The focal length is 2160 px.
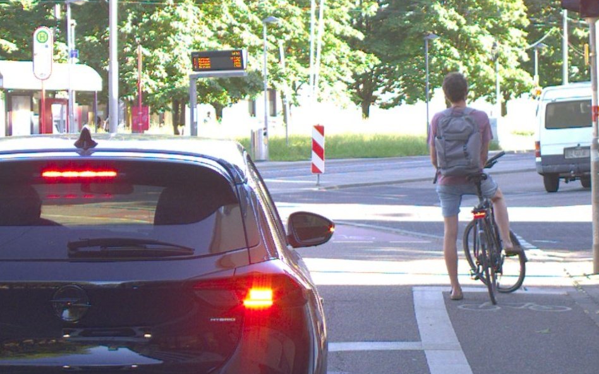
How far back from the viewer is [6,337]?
6.95 m

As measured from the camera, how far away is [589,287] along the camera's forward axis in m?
19.9

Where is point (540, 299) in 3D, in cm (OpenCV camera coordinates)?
(201, 93, 1815)

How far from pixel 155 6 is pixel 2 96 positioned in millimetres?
17249

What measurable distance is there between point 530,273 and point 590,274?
1.91 feet

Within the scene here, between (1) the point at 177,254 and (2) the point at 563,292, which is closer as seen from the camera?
(1) the point at 177,254

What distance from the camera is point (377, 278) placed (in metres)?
20.3

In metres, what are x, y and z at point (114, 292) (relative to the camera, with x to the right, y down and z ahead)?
(-0.59, 0.34, 6.93)

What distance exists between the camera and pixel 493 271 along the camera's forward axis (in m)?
18.6

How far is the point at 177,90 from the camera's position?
75816mm

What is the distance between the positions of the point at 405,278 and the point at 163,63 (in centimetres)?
5653

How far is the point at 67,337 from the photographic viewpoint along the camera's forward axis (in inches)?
274

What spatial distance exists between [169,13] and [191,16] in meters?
1.14

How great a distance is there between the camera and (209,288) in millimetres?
7024

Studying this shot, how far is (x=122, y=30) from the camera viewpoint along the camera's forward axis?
248ft

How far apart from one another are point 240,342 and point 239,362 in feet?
0.21

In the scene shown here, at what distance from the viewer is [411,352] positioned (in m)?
14.1

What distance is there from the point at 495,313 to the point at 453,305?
1.86 ft

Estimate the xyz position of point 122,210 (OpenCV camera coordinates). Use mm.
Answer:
(-590, 77, 7225)
